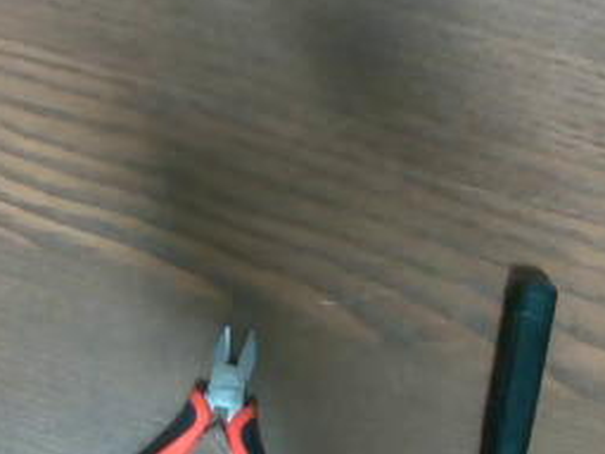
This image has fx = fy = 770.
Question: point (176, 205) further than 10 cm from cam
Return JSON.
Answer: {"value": true}

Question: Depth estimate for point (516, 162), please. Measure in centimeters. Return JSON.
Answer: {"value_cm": 32.1}

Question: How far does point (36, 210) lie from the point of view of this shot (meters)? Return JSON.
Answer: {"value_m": 0.294}

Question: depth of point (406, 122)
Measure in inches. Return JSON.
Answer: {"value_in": 12.6}

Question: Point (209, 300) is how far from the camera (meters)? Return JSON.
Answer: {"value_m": 0.292}

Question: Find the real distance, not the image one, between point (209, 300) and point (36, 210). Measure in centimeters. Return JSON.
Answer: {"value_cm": 7.6}

